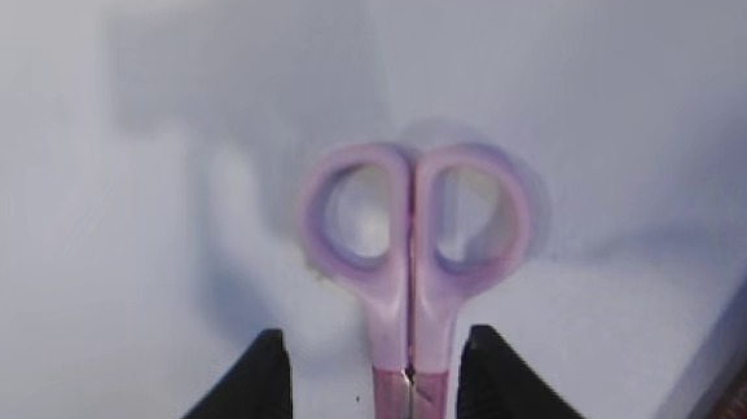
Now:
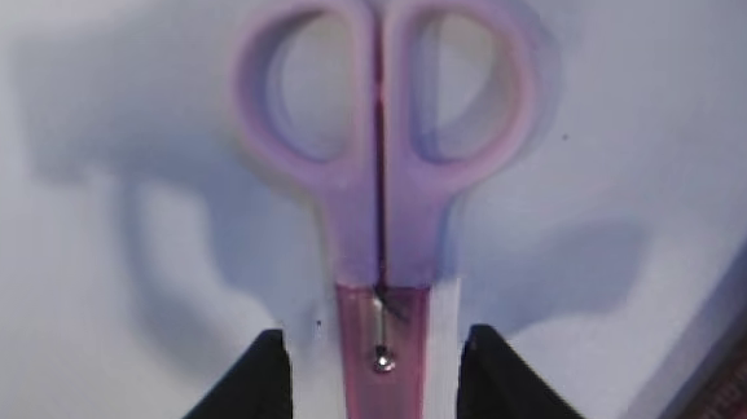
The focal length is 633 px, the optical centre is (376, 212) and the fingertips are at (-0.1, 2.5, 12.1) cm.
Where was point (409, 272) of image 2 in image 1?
[432, 360]
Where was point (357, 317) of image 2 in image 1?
[390, 395]
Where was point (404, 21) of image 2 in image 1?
[432, 174]
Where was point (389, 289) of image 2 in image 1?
[416, 372]
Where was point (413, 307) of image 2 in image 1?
[436, 390]
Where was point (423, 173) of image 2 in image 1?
[444, 282]
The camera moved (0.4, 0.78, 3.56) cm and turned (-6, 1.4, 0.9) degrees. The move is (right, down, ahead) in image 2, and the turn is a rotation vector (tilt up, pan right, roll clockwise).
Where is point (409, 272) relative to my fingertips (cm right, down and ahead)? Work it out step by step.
In image 1: (432, 360)
Lens distortion: small
Corrected for the turn = (432, 360) rotated by (6, -1.4, -0.9) degrees = (417, 291)
Disparity in y = 291 - 272 = 19 px
Pixels from centre = 291 - 212 = 79 px
Depth = (focal length × move down - pixels from centre × move ahead) / disparity = (633 × 0.78 - 79 × 3.56) / 19 = (493.74 - 281.24) / 19 = 212.5 / 19 = 11.2 cm
Right of the camera = (x - centre x) × depth / focal length = (409 - 376) × 11.2 / 633 = 0.6 cm
Down from the camera = (y - centre y) × depth / focal length = (272 - 212) × 11.2 / 633 = 1.1 cm
Offset = (right, down, depth) - fingertips = (0.6, 1.1, 11.2) - (-0.1, 2.5, 12.1) = (0.7, -1.4, -0.9) cm
Between the fingers? maybe
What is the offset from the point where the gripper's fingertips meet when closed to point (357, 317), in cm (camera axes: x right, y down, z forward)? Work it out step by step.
In image 1: (390, 395)
Lens distortion: small
Corrected for the turn = (390, 395) rotated by (6, -1.4, -0.9) degrees = (377, 325)
Disparity in x = 377 - 357 = 20 px
Pixels from centre = 377 - 376 = 1 px
Depth = (focal length × move right - pixels from centre × move ahead) / disparity = (633 × 0.4 - 1 × 3.56) / 20 = (253.2 - 3.56) / 20 = 249.64 / 20 = 12.5 cm
Right of the camera = (x - centre x) × depth / focal length = (357 - 376) × 12.5 / 633 = -0.4 cm
Down from the camera = (y - centre y) × depth / focal length = (317 - 212) × 12.5 / 633 = 2.1 cm
Offset = (right, down, depth) - fingertips = (-0.4, 2.1, 12.5) - (-0.1, 2.5, 12.1) = (-0.3, -0.4, 0.4) cm
Between the fingers? yes
